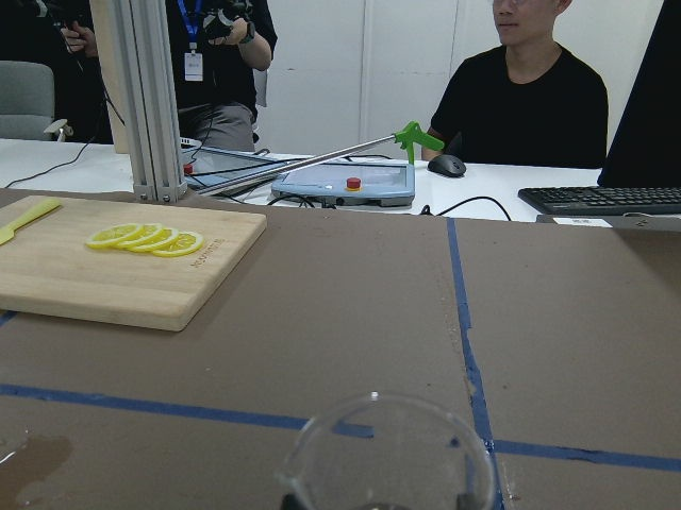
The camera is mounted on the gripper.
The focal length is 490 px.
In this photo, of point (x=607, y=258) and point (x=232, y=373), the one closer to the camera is point (x=232, y=373).
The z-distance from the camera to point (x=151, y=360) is 379 millimeters.
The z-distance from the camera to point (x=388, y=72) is 2414 millimeters.
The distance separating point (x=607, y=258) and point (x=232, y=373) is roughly 440 millimeters.
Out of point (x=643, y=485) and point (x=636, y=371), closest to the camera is point (x=643, y=485).
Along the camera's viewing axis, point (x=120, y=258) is 495 millimeters out.
